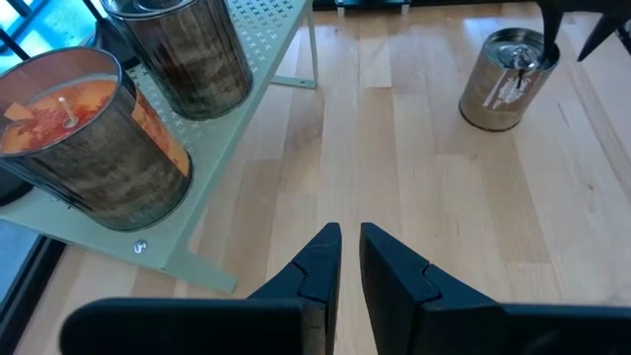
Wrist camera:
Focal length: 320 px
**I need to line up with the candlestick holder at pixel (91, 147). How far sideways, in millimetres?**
left by 120

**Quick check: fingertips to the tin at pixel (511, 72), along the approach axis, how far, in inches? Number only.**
9.9

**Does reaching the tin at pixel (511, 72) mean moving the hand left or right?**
right

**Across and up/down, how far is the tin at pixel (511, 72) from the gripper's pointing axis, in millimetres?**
right by 188; up by 49

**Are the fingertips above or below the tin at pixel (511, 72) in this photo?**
below

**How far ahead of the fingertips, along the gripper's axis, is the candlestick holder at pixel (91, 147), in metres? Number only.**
0.052

